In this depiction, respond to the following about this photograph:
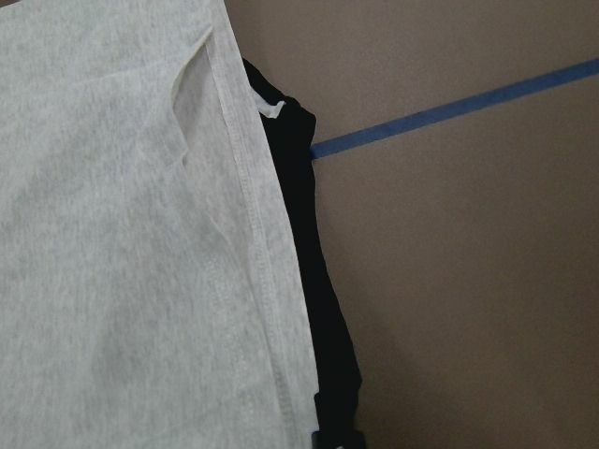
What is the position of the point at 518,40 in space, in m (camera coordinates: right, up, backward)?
(0.138, 0.116, -0.274)

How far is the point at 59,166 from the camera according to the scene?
0.870ft

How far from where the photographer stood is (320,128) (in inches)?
10.49

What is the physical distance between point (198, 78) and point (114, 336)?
0.169 meters

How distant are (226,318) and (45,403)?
9.8cm

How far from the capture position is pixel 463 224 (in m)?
0.231

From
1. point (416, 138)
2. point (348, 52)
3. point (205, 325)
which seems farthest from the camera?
point (348, 52)

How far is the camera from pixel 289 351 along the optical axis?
0.212 metres

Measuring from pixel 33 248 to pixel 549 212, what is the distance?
0.287 m

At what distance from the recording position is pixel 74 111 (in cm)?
27.8

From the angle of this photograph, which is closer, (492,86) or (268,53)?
(492,86)

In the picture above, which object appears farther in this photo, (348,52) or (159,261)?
(348,52)

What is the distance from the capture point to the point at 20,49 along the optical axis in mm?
310

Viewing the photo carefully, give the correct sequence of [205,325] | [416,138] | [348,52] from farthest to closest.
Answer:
1. [348,52]
2. [416,138]
3. [205,325]

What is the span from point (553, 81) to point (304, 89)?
0.150 metres

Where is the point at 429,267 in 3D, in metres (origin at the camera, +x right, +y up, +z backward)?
(0.066, -0.023, -0.224)

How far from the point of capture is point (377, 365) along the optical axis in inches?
8.20

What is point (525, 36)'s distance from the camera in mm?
275

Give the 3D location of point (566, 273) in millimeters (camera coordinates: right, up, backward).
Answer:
(132, -25, -214)

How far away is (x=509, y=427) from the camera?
0.191m

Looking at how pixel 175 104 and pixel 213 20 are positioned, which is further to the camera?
pixel 213 20

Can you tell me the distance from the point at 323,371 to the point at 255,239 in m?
0.077

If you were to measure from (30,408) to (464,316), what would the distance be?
21.9 centimetres
